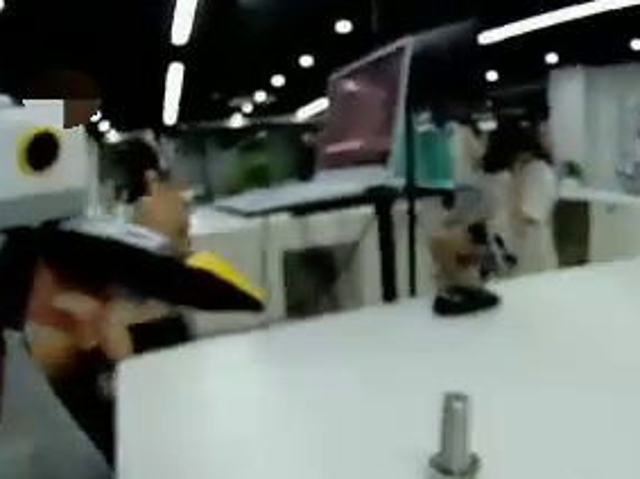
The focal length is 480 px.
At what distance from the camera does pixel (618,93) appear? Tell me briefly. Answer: Its depth is about 4.4 metres.
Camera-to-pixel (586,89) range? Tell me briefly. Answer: Depth: 4.7 metres.
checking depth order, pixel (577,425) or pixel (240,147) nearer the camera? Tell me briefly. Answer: Pretty sure it's pixel (577,425).
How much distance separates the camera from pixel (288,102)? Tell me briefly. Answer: Pixel (288,102) sits about 5.0 metres away.
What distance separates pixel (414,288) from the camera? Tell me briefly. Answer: The camera is 2.2 metres from pixel (414,288).
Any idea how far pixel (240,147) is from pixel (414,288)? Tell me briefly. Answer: About 3.0 metres.
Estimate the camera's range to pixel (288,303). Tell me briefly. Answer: Somewhere near 2.3 metres.
